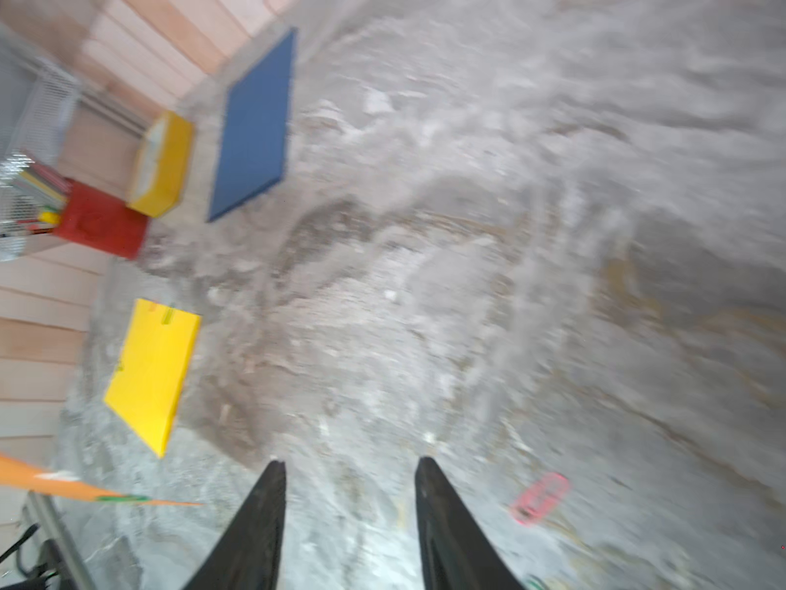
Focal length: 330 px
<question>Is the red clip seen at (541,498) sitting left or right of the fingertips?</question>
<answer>right</answer>
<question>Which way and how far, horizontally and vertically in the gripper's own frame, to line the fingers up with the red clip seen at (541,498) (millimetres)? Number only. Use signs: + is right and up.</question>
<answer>[85, -58]</answer>
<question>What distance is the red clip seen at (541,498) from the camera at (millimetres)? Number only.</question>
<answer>150</answer>
